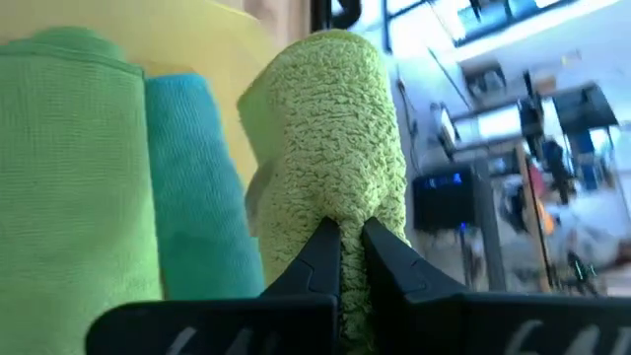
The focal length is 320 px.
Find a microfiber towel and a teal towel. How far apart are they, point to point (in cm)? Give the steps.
Microfiber towel: at (320, 90), depth ≈ 11.4 cm
Teal towel: at (207, 245), depth ≈ 18.1 cm
Offset across the image ≈ 9.4 cm
Depth offset = 18.1 − 11.4 = 6.7 cm
Straight-line distance = √(offset across the image² + depth offset²) = √(9.4² + 6.7²) = 11.5 cm
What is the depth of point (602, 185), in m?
2.893
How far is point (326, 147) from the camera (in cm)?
10.6
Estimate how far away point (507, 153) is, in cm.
299.3
